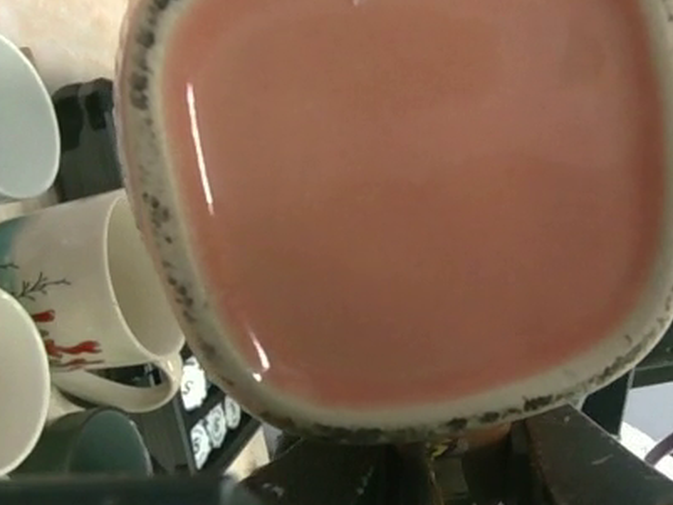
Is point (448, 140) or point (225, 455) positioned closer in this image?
point (448, 140)

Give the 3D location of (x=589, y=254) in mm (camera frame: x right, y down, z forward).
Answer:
(29, 0, 80)

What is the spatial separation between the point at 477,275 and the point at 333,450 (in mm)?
27

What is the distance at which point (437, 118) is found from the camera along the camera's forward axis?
0.077m

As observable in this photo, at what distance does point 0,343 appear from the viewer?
1.164ft

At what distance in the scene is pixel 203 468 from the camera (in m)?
0.628

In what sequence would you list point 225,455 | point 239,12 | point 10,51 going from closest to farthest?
point 239,12 < point 10,51 < point 225,455

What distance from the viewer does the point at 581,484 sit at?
0.072 m

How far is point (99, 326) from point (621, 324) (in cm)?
32.2

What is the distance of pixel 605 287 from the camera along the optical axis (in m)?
0.080

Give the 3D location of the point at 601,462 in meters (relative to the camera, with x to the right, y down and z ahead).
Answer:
(0.030, 0.024, 0.078)

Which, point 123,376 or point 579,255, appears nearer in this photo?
point 579,255

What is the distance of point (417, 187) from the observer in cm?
8.0

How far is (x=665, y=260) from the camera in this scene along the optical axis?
78 millimetres

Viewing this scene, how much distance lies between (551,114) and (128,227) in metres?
0.366

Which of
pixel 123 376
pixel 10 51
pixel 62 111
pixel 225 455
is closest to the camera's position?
pixel 10 51

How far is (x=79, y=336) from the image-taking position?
0.372 meters

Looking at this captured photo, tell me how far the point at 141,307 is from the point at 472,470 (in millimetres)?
346

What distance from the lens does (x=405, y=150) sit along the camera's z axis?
7.9 centimetres

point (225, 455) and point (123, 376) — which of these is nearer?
point (123, 376)

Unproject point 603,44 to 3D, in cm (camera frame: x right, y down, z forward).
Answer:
(2.8, -2.2, 7.3)
